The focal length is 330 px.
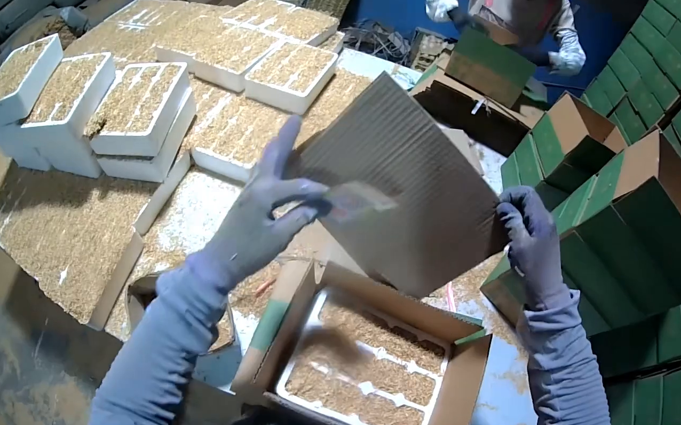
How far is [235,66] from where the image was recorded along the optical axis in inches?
32.10

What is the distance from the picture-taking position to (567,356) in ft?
0.86

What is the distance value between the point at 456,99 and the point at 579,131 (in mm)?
393

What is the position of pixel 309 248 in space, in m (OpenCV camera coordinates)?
(-0.070, 0.079, 0.727)

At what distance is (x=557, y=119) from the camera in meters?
0.71

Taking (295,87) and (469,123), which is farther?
(469,123)

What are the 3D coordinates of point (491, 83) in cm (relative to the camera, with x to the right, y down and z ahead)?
(46.9, -40.9, 89.8)

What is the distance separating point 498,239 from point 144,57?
3.881 ft

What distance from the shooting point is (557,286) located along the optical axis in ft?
0.94

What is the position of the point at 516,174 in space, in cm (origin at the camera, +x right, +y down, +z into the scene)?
(53.0, -11.8, 88.5)

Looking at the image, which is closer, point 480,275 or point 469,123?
point 480,275

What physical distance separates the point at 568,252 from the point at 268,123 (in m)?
0.75

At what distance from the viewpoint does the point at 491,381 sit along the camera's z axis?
2.126 feet

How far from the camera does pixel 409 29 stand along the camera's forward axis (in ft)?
8.43

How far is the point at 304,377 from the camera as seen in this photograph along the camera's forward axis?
1.343 ft

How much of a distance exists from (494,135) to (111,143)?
1.03m

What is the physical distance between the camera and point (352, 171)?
1.138 feet

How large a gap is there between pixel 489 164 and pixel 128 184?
41.20 inches

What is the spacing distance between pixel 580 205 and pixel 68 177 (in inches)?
45.26

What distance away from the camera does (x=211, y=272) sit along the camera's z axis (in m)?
0.28
